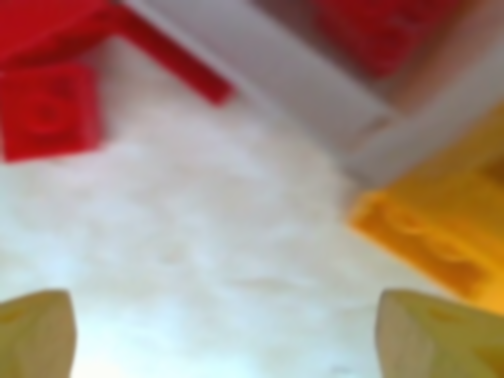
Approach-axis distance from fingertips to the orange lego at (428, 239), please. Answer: Roughly 6.2 centimetres
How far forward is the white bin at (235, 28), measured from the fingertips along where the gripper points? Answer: Roughly 8.0 centimetres
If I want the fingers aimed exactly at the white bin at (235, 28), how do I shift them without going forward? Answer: 0.4 centimetres right / 3.2 centimetres up
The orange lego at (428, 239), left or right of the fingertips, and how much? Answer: 6.6 centimetres right
